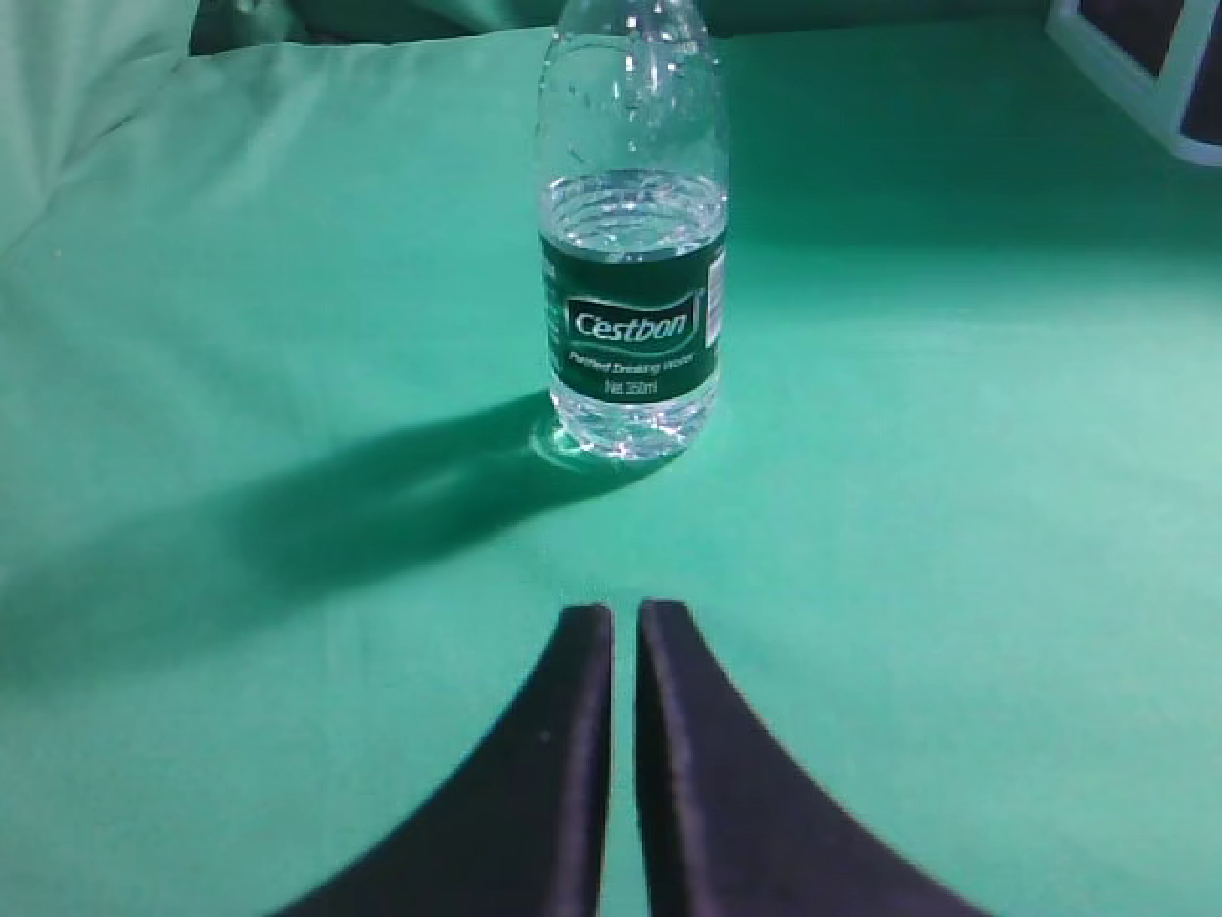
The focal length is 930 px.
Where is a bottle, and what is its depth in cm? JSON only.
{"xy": [634, 128], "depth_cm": 25.3}
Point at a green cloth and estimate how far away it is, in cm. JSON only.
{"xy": [294, 553], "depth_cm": 29.6}
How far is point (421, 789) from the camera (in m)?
0.237
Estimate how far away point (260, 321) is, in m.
0.390
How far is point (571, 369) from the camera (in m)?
0.299
